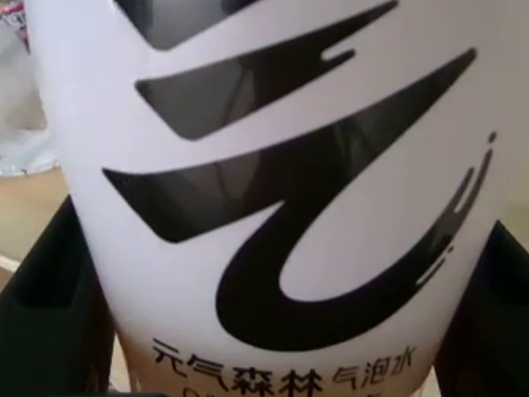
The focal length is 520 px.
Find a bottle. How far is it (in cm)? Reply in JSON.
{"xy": [299, 123], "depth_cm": 5.4}
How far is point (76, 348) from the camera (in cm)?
7.3
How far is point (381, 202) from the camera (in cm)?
6.0
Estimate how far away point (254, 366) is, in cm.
7.3
